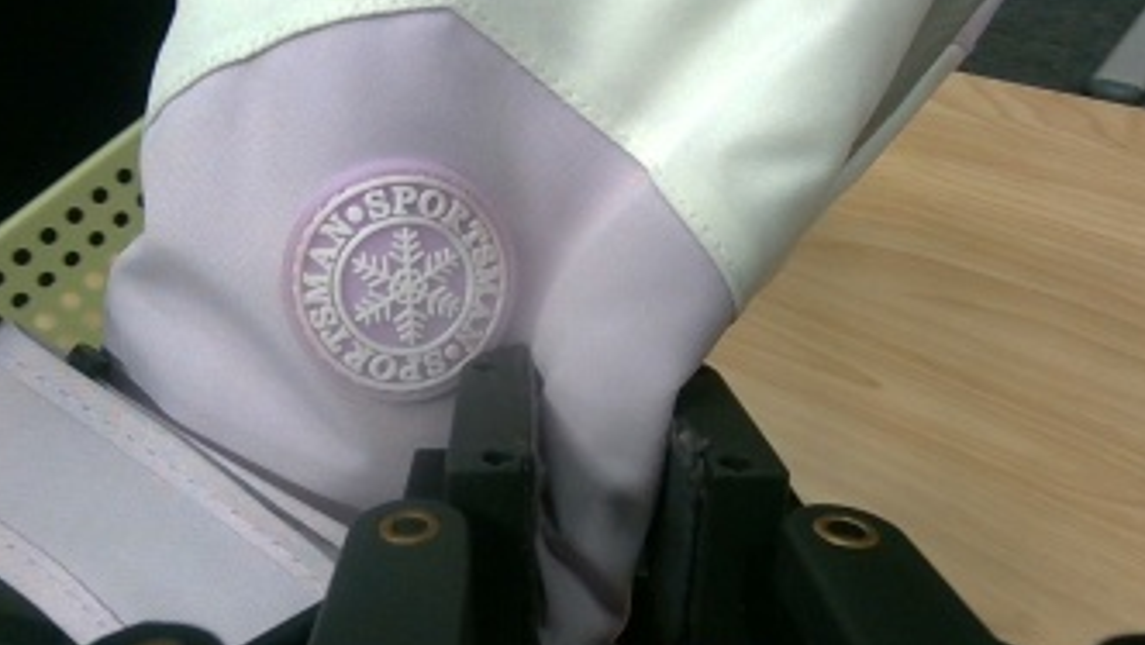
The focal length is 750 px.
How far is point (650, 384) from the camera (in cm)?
8.8
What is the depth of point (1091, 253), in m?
0.299
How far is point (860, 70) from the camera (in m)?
0.087
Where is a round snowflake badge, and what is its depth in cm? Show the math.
Position in the image: (401, 267)
Opposite edges: (323, 357), (474, 206)
Apparent size = sqrt((474 - 323)^2 + (357 - 206)^2) = 214 px
Real size: about 2.6 cm
Distance = focal length * real size / apparent size = 750 * 2.6 / 214 = 9.1 cm
